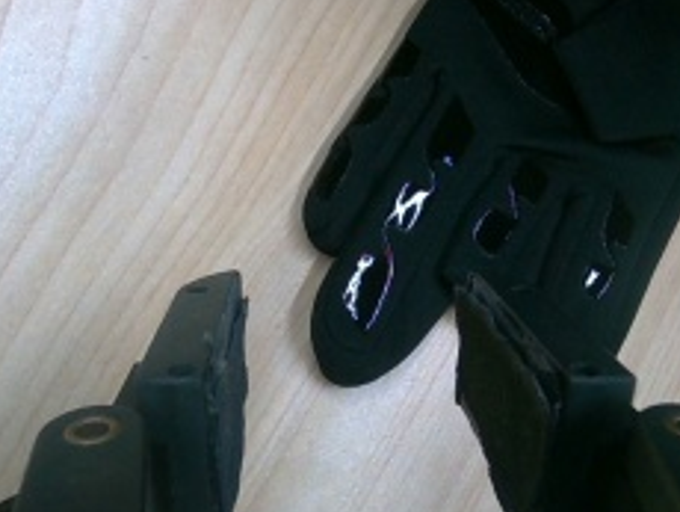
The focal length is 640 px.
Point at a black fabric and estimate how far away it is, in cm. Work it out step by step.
Location: (530, 137)
Edges: (374, 87), (669, 236)
Apparent size = √((669 - 374)² + (236 - 87)²) = 330 px
Actual size ≈ 9.6 cm
Depth = focal length × actual size / apparent size = 640 × 9.6 / 330 = 18.6 cm
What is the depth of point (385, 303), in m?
0.159
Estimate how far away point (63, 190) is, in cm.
15.6
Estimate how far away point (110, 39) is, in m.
0.163
